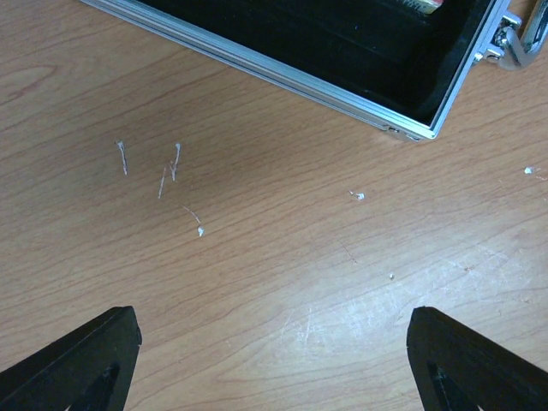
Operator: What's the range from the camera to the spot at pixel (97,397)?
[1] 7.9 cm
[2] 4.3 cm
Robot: 1
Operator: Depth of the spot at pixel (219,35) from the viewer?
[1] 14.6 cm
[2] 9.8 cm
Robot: 1
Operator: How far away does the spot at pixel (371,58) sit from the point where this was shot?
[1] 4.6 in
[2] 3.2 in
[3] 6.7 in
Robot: 3
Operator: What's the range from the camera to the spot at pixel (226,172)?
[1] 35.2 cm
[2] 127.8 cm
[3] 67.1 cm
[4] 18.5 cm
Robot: 4
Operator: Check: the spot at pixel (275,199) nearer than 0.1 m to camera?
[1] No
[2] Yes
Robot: 1
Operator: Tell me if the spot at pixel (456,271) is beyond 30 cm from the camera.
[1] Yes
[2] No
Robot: 2
